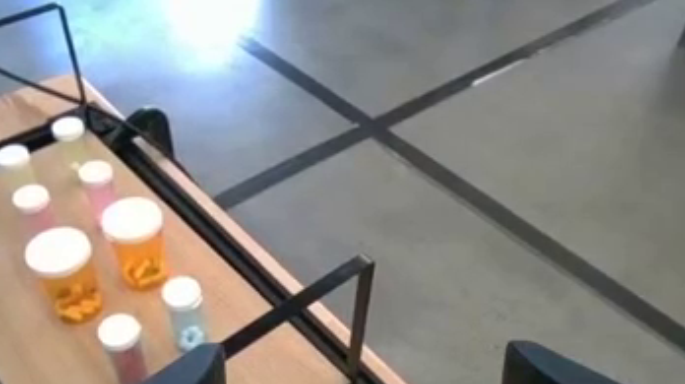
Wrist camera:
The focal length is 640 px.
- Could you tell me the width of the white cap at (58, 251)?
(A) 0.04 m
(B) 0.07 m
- (A) 0.04 m
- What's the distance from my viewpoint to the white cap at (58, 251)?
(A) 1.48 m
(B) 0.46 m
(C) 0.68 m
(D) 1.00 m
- (B) 0.46 m
